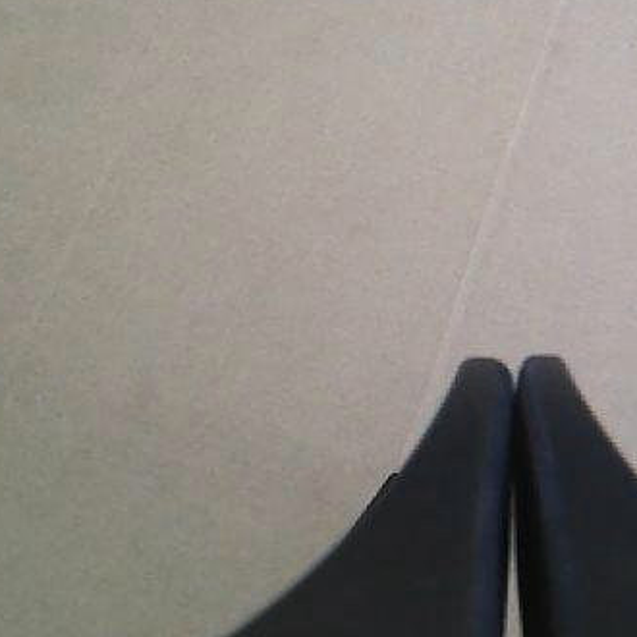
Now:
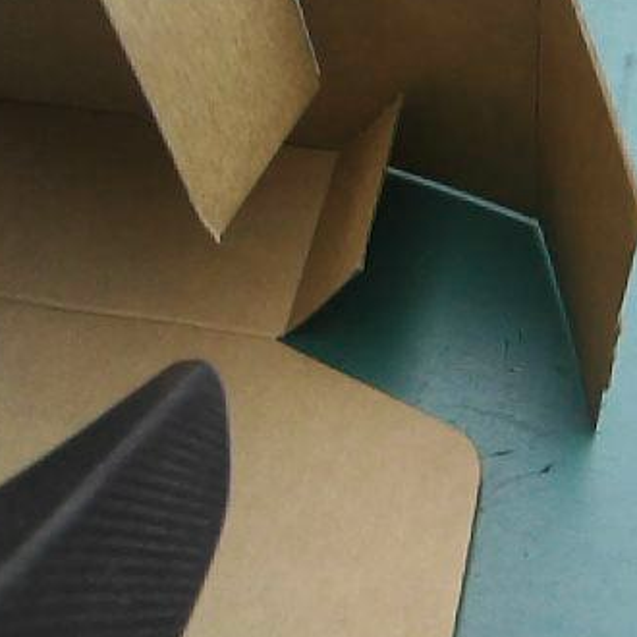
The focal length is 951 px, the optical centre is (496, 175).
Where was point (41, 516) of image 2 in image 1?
on the gripper
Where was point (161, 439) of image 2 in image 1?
on the gripper
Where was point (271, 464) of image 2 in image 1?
[261, 127]
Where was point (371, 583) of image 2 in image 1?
[371, 275]
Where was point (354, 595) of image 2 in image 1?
[350, 285]
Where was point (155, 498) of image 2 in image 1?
on the gripper
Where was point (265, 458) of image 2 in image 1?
[254, 119]
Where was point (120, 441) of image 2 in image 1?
on the gripper
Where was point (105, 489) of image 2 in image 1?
on the gripper
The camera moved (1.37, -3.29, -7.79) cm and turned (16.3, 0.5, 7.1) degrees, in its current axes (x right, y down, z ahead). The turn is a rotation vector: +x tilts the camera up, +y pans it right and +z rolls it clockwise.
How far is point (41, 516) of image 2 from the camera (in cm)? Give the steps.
In image 1: it moves with the camera, so can't triangulate
Estimated depth: about 8.3 cm
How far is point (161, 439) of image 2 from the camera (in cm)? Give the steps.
In image 1: it moves with the camera, so can't triangulate
Estimated depth: about 10.1 cm
